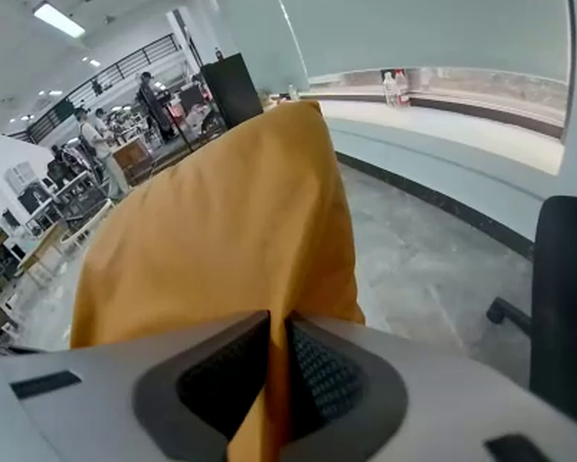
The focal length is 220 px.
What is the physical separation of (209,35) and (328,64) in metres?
2.541

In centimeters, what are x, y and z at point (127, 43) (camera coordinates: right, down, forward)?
(-498.0, -567.1, 424.9)

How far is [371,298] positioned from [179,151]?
3.707m

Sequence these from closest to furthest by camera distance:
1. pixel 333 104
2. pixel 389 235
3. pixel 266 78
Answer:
1. pixel 389 235
2. pixel 333 104
3. pixel 266 78

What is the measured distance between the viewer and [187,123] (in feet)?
11.205

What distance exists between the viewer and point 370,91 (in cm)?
119.2

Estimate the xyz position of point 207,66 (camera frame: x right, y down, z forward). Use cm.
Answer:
(-65.7, -133.4, 141.7)

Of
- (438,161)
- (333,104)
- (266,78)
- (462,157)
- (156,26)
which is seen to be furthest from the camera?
(156,26)

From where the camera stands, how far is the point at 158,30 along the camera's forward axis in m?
4.498

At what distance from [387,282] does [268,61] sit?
2345mm

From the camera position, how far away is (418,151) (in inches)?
33.26

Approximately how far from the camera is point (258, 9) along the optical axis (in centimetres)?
139.1

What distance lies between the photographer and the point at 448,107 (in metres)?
0.793

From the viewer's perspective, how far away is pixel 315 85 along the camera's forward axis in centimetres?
161.1

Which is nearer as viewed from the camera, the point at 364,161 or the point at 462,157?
the point at 462,157

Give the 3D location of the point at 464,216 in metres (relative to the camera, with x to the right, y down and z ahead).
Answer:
(0.764, -0.047, 0.804)

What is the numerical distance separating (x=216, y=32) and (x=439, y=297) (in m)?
3.671

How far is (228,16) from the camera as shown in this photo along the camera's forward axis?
6.395ft

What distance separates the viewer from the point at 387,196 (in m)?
1.115

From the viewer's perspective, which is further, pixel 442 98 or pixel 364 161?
pixel 364 161

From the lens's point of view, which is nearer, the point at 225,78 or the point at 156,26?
the point at 225,78

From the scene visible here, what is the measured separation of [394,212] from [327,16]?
3.921ft

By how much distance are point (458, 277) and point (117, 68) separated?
888.6 cm
